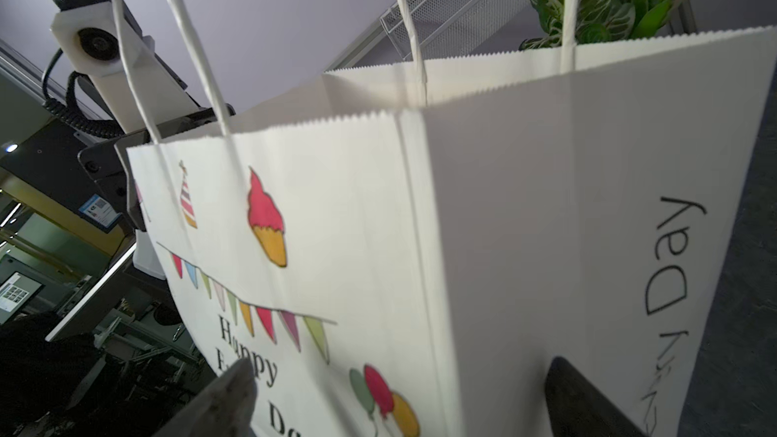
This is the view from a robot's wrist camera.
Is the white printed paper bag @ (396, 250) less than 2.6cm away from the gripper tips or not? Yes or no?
no
